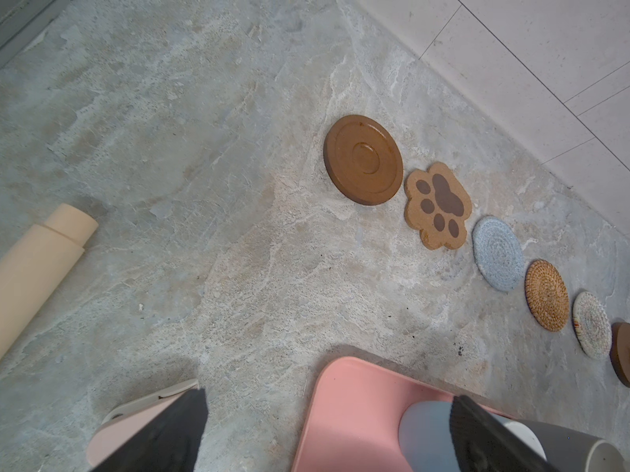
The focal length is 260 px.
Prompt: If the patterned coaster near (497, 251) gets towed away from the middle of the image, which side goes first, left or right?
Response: Right

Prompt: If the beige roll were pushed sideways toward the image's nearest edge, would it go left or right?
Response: Left

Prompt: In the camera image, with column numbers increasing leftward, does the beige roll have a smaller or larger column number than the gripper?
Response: Larger

